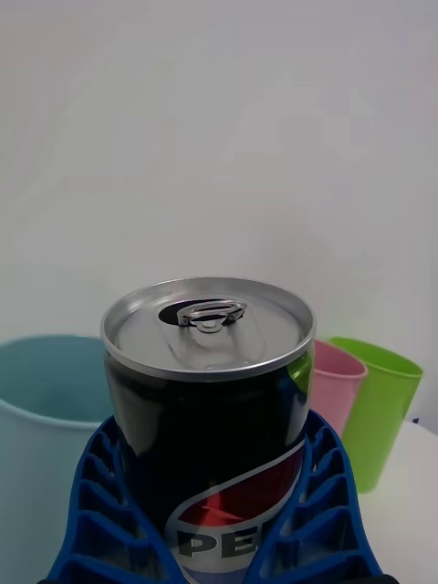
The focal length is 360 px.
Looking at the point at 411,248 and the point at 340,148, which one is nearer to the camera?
the point at 340,148

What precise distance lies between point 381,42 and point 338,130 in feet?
0.498

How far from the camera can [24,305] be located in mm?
421

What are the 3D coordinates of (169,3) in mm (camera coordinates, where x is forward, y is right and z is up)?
(410, -56, 336)

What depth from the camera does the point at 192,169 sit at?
0.469 metres

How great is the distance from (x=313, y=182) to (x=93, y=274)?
0.360m

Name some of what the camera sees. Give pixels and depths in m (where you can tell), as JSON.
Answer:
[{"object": "can", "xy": [215, 402]}, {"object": "light blue bin", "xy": [45, 429], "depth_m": 0.231}]

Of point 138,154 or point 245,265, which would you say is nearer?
point 138,154

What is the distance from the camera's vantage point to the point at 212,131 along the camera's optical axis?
46.9 centimetres

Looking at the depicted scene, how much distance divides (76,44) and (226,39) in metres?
0.185

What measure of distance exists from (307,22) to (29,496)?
2.057 ft

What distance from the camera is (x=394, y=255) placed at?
2.288 ft

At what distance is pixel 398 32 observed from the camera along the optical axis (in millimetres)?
564

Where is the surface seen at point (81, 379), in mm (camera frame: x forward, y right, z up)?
(380, -145, -91)

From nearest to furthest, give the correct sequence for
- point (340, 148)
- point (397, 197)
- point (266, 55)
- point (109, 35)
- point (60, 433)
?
point (60, 433) < point (109, 35) < point (266, 55) < point (340, 148) < point (397, 197)

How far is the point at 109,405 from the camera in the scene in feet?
1.283

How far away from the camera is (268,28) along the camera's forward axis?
0.470m

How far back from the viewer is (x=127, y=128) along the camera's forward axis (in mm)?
420
